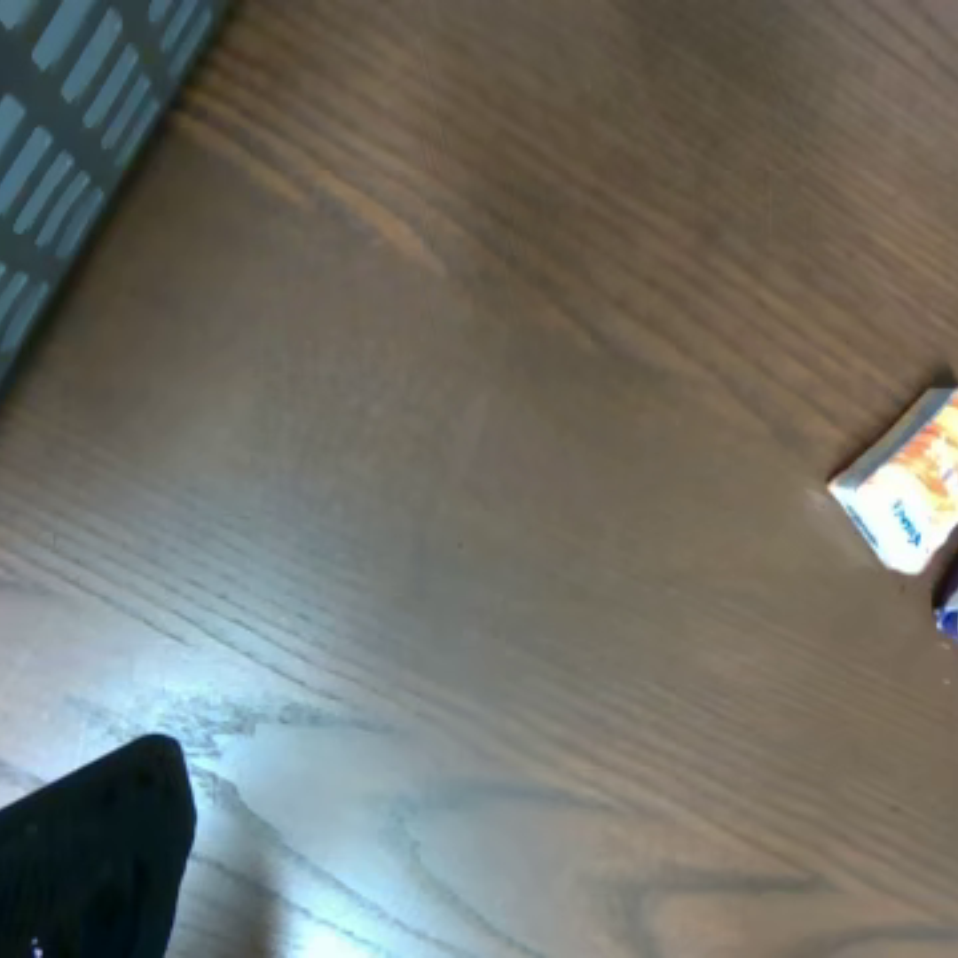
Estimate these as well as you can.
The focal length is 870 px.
is the orange snack packet on the gripper's right side
(yes/no)
Answer: Yes.
The orange snack packet: how far in front of the fingers, along the direction the hand points? Round it.
Answer: Approx. 28 cm.
